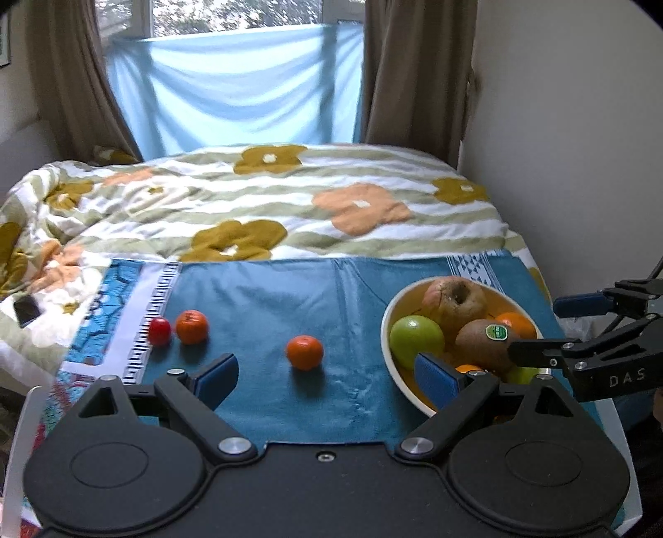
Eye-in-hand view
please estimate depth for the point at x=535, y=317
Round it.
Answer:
roughly 36 centimetres
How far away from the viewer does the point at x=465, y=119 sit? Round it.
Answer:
roughly 122 centimetres
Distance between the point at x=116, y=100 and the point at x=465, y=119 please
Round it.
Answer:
roughly 177 centimetres
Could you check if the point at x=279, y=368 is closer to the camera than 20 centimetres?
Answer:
nope
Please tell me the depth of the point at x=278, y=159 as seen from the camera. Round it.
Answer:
roughly 112 centimetres
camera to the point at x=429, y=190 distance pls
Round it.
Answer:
roughly 101 centimetres
